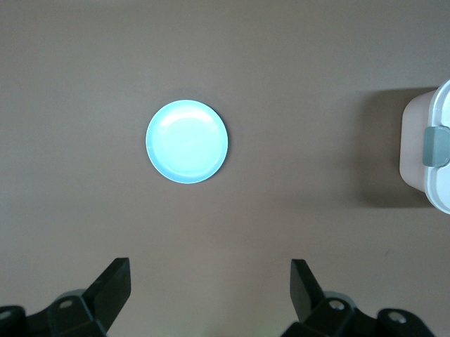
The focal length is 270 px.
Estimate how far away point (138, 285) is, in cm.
68.7
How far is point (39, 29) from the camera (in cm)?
61.1
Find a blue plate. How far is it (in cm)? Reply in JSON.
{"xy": [187, 141], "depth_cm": 61.6}
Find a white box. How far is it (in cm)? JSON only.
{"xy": [430, 156], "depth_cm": 43.6}
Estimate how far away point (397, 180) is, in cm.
59.6
